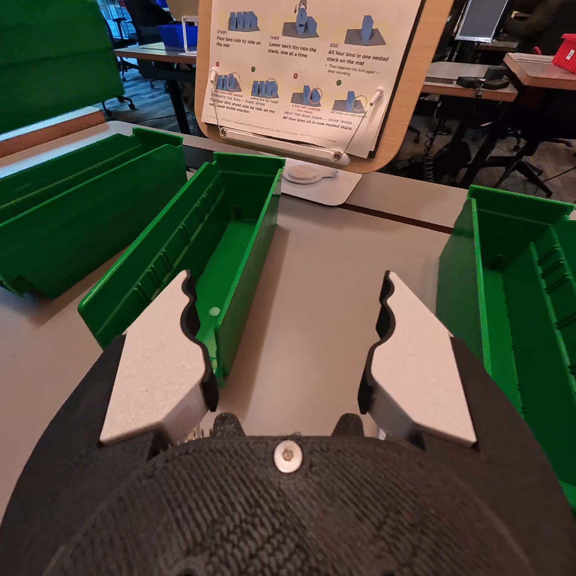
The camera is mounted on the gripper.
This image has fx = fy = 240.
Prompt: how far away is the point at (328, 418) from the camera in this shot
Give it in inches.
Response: About 8.7 in from the camera.

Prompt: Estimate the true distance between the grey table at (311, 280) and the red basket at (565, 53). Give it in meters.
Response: Roughly 1.881 m in a straight line.

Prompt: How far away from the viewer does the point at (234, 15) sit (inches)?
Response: The camera is 13.6 in from the point at (234, 15).

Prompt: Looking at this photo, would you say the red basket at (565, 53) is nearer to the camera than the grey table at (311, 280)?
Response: No.

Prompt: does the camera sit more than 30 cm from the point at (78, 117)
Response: Yes.

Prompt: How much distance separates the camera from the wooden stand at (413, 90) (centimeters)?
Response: That's 30.5 cm.

